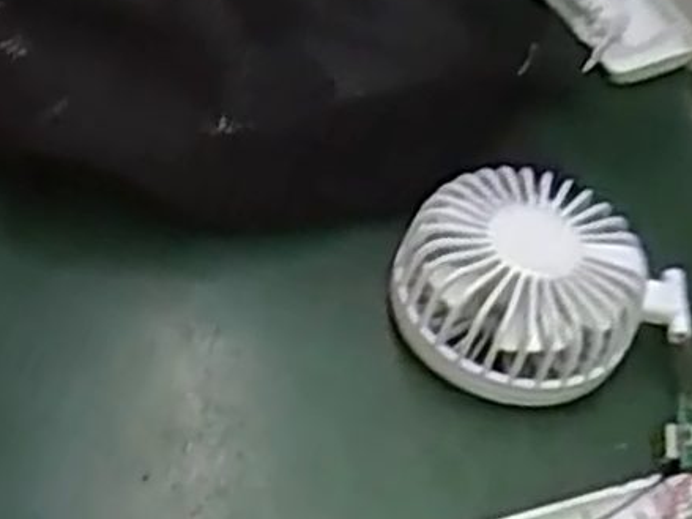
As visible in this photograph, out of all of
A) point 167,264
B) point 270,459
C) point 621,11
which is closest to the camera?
point 270,459

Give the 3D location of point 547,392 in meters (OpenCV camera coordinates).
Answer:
(0.070, 0.047, 0.438)

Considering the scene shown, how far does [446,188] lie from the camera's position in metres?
0.449

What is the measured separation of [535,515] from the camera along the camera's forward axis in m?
0.406

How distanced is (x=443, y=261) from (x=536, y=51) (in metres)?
0.149

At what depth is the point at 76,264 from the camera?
0.464 m

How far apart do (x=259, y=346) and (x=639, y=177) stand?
20.0 centimetres

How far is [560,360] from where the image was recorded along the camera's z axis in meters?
0.440

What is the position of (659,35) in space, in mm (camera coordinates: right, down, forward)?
(143, -104, 571)

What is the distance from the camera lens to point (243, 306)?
461mm

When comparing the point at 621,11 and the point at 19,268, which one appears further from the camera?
the point at 621,11

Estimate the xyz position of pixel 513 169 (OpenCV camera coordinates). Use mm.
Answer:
(62, -35, 465)

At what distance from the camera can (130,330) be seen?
44.3cm

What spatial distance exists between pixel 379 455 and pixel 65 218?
0.523ft

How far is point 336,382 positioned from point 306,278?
0.049m

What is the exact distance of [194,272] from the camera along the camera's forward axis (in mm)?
471

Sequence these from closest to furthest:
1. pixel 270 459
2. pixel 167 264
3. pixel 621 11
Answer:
pixel 270 459
pixel 167 264
pixel 621 11

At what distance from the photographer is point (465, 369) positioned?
0.439 m

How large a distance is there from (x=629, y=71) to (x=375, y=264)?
179 millimetres

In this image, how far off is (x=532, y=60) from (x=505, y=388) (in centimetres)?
17.8

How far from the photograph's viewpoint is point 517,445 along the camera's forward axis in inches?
17.05

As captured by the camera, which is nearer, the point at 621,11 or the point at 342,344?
the point at 342,344
